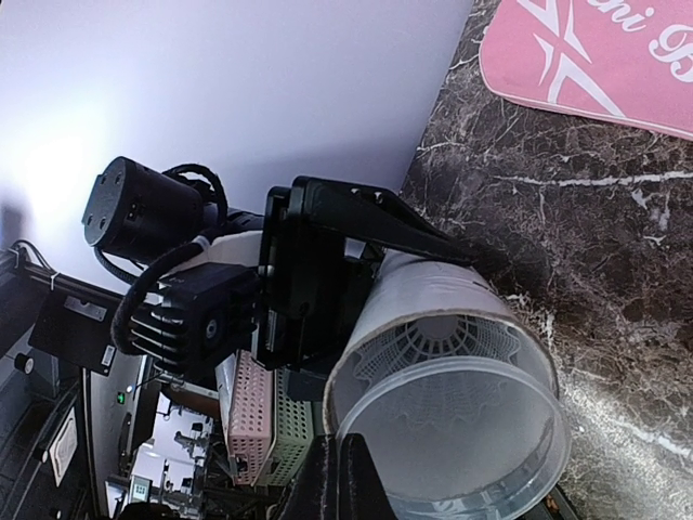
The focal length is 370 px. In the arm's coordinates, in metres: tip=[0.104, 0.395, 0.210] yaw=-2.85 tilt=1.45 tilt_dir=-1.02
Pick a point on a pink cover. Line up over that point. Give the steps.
Pink cover: at (610, 60)
Where the gripper would land: (449, 459)
Offset right in the picture ≈ 0.169 m
Offset up in the picture ≈ 0.261 m
Picture right, in the arm's axes = (cos(yaw), sin(yaw)) = (cos(-2.85), sin(-2.85)) = (-0.958, -0.287)
Picture up, in the arm's axes = (-sin(yaw), cos(yaw)) = (0.287, -0.958)
Move = offset right × picture right + offset up × picture up = 0.169 × (-0.958, -0.287) + 0.261 × (0.287, -0.958) = (-0.087, -0.299) m
New position = tip + move = (0.104, 0.395) + (-0.087, -0.299) = (0.017, 0.096) m
Distance to move = √((-0.087)² + (-0.299)²) = 0.311 m
Already lined up (within 0.02 m)? 0.311 ≥ 0.02, so no
